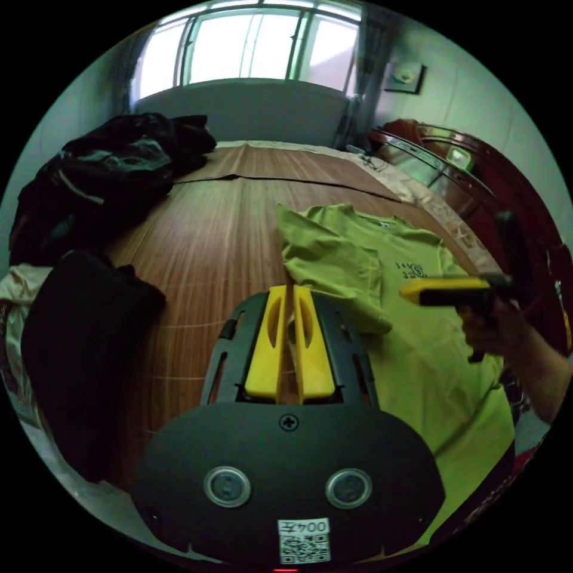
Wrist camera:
From where the picture was taken, the point at (378, 216) is about 57.3 centimeters away.
Seen from the camera, the point at (164, 296) lies at a depth of 25.8 centimeters.
The Euclidean distance from the point at (323, 397) to the point at (329, 205) measures 60.9 centimeters.
The point at (323, 397) sits 6.2 centimeters from the camera.
